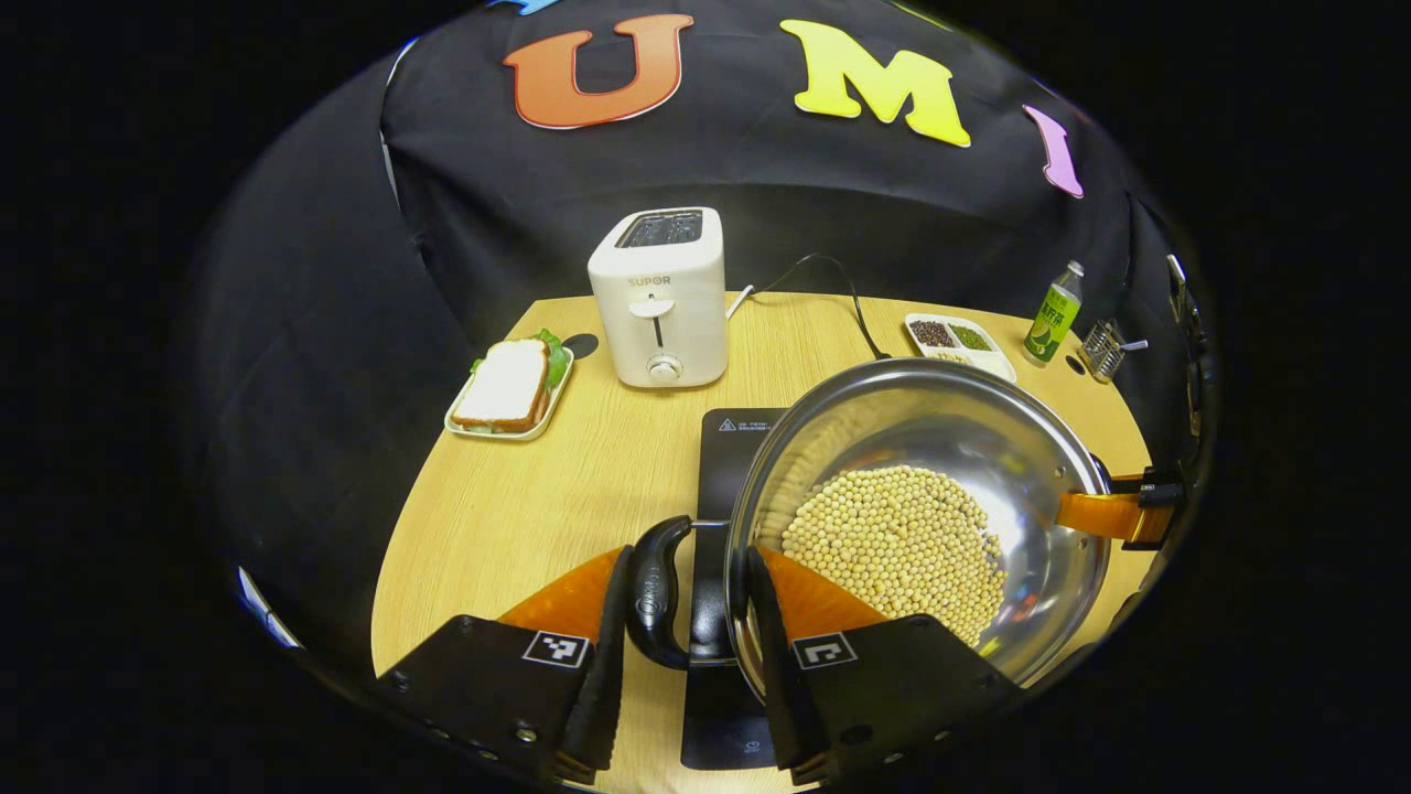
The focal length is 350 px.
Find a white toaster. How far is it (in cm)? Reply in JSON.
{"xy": [658, 257], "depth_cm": 25.5}
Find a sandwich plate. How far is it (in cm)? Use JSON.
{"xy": [531, 433], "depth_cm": 30.4}
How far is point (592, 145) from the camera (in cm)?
35.7
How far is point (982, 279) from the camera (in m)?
0.509
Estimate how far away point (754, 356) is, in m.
0.393
